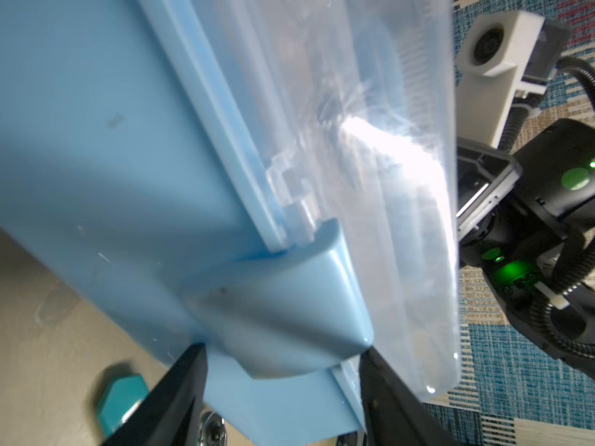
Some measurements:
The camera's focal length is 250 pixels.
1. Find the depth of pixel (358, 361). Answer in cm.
9.9cm.
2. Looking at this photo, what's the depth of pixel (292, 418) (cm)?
12.5cm.
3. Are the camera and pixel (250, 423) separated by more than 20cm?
No.
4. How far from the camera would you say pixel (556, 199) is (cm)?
20.1cm.
